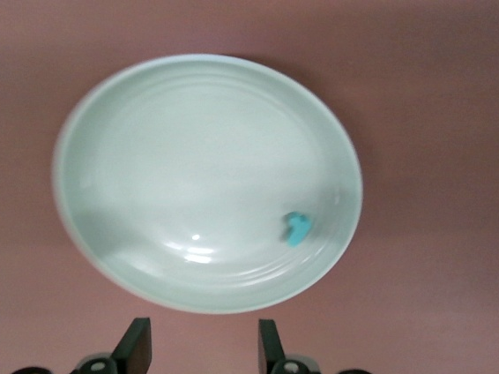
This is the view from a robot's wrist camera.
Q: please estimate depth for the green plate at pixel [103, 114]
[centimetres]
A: Approx. 21.4 cm.
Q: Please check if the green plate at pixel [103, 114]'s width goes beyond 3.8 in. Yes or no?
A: Yes.
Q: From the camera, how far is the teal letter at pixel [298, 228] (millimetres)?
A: Approx. 251 mm.
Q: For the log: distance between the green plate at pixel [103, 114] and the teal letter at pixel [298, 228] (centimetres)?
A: Approx. 15.4 cm.
